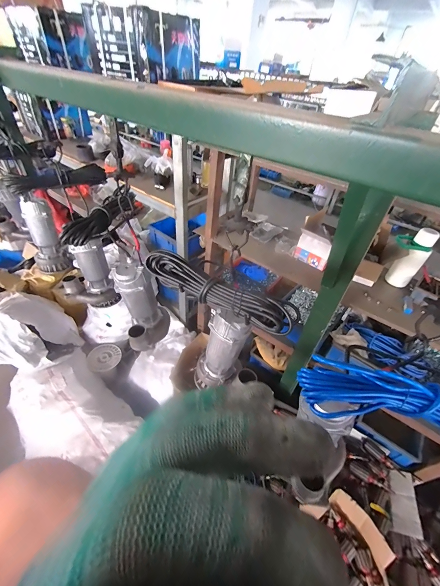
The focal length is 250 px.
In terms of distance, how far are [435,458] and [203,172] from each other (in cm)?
184.5

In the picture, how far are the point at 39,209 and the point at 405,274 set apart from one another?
1.799 meters

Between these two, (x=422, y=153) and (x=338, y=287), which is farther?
(x=338, y=287)

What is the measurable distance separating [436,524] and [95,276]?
76.92 inches

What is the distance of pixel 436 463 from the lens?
3.830 feet

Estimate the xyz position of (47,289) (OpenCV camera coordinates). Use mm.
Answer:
(-1307, -24, 1899)

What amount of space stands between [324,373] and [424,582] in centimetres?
135.8

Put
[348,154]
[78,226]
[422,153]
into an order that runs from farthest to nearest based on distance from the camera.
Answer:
[78,226] → [348,154] → [422,153]

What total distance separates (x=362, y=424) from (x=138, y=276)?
1.348 m

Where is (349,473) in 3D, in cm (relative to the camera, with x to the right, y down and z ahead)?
(61.6, 86.3, 119.9)

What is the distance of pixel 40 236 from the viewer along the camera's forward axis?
53.01 inches

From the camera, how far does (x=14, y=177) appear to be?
0.919 metres

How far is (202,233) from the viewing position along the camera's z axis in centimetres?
128.3

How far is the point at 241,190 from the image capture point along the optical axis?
487mm

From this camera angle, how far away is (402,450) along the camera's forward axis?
1260 millimetres

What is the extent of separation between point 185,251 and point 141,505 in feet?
4.519

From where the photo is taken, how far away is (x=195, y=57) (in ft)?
4.141

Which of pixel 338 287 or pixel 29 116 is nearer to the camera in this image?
pixel 338 287

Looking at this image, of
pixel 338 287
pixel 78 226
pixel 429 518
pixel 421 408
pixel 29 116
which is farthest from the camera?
pixel 29 116

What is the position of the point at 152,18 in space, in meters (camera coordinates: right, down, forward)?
(-0.270, -1.099, 1.005)

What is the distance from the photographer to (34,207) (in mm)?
1302

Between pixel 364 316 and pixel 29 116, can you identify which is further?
pixel 29 116

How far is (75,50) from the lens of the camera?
1.365 m
